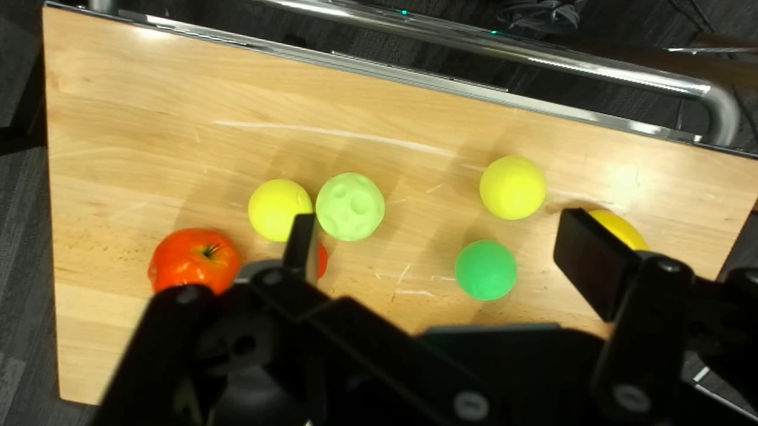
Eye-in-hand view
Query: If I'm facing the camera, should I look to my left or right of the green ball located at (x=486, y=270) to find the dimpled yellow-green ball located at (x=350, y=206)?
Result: right
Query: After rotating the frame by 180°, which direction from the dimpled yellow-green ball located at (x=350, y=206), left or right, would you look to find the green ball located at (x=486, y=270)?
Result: left
